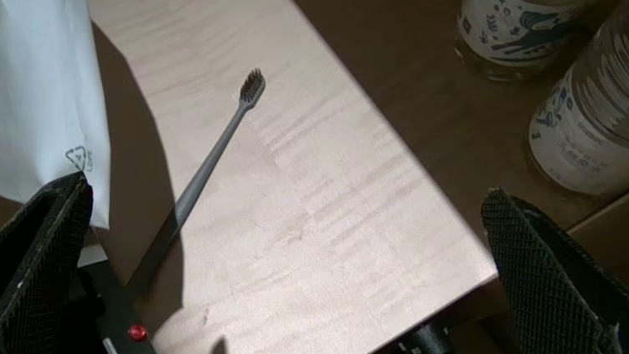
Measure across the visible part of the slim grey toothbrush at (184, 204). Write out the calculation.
Real size ≈ 17.2 cm
Edge pixels: (132, 295), (261, 73)
Size in pixels = √((261 - 132)² + (295 - 73)²) = 257 px
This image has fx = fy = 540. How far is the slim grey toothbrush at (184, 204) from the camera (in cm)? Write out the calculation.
Distance from the camera = focal length × real size / size in pixels = 540 × 17.2 / 257 = 36.1 cm
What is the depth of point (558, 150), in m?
0.297
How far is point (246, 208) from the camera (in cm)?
35.5
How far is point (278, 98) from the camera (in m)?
0.377
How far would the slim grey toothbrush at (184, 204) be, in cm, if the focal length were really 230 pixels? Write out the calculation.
Distance from the camera = focal length × real size / size in pixels = 230 × 17.2 / 257 = 15.4 cm
